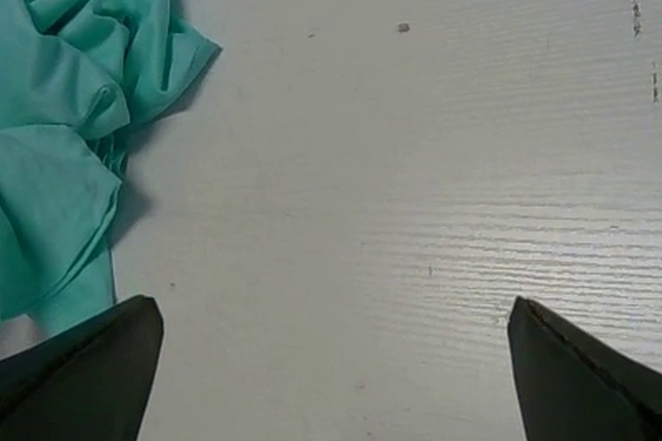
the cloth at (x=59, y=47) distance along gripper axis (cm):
22
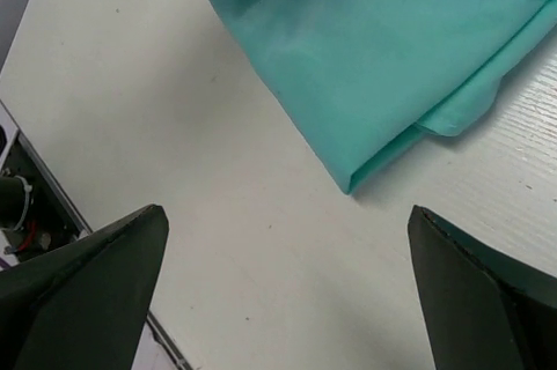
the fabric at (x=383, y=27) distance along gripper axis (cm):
16
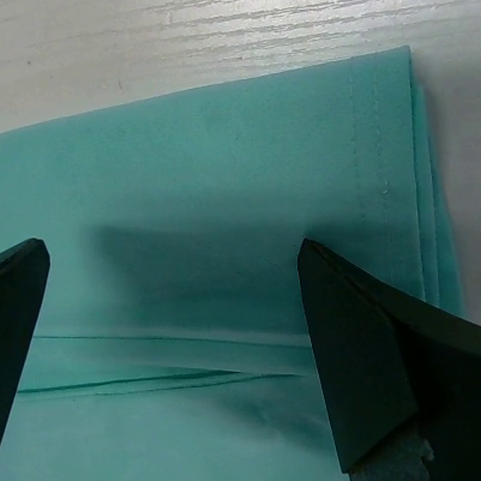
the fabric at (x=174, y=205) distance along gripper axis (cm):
2
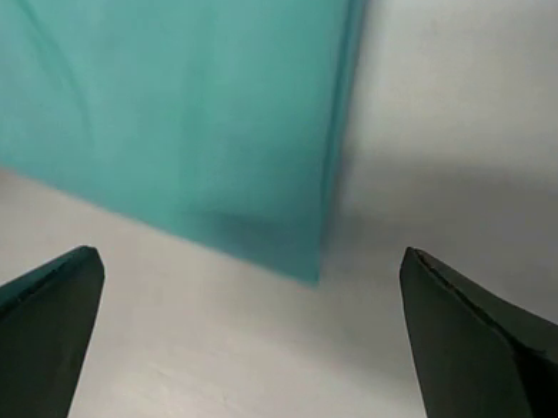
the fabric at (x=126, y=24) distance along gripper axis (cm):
10
